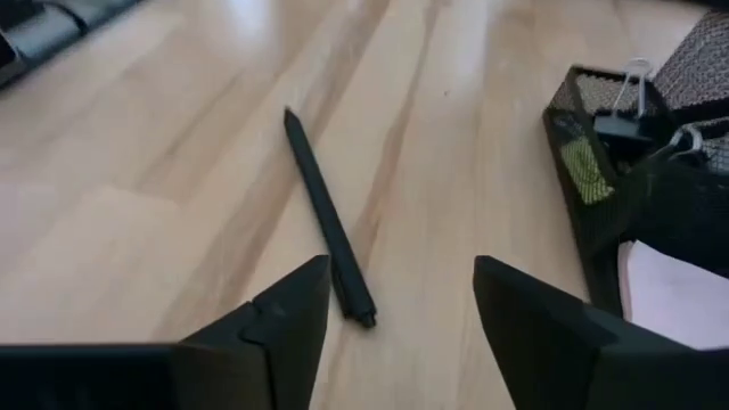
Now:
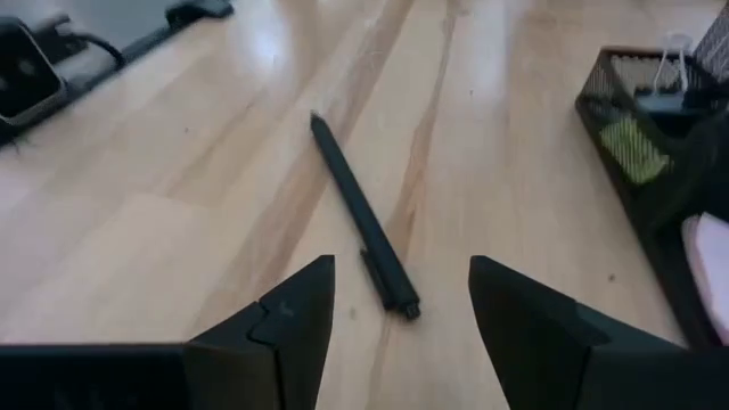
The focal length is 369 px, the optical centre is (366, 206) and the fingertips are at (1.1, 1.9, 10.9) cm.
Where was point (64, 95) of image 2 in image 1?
[19, 66]
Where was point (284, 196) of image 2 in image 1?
[254, 197]
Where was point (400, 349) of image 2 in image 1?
[357, 356]
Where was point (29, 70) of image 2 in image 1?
out of view
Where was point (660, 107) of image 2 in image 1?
[616, 130]
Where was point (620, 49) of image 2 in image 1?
[588, 68]
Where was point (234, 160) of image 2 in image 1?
[204, 154]
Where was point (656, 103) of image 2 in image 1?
[613, 125]
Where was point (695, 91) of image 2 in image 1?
[649, 117]
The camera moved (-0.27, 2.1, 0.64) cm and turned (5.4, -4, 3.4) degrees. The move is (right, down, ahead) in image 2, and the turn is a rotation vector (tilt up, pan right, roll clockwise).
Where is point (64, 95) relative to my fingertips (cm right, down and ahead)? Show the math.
Same point in image 1: (19, 66)
Lens distortion: small
Corrected for the turn = (19, 66) rotated by (-5.4, 4, -3.4) degrees = (67, 130)
Disparity in y = 130 - 95 = 35 px
Pixels from centre = 130 - 206 = -76 px
Depth = (focal length * move down - pixels from centre * move ahead) / disparity = (369 * 2.1 - (-76) * 0.64) / 35 = (774.9 - (-48.64)) / 35 = 823.54 / 35 = 23.5 cm
Right of the camera ~ -19.5 cm
Down from the camera ~ -7.2 cm
From the fingertips = (right, down, depth) - fingertips = (-19.5, -7.2, 23.5) - (1.1, 1.9, 10.9) = (-20.6, -9.1, 12.6) cm
Would closing now pinch that exact spot? no
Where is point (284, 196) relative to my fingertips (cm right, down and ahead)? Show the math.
Same point in image 1: (254, 197)
Lens distortion: small
Corrected for the turn = (254, 197) rotated by (-5.4, 4, -3.4) degrees = (282, 237)
Disparity in y = 237 - 196 = 41 px
Pixels from centre = 237 - 206 = 31 px
Depth = (focal length * move down - pixels from centre * move ahead) / disparity = (369 * 2.1 - 31 * 0.64) / 41 = (774.9 - 19.84) / 41 = 755.06 / 41 = 18.4 cm
Right of the camera = (x - centre x) * depth / focal length = (284 - 366) * 18.4 / 369 = -4.1 cm
Down from the camera = (y - centre y) * depth / focal length = (196 - 206) * 18.4 / 369 = -0.5 cm
From the fingertips = (right, down, depth) - fingertips = (-4.1, -0.5, 18.4) - (1.1, 1.9, 10.9) = (-5.2, -2.4, 7.5) cm
Would closing now pinch that exact spot? no
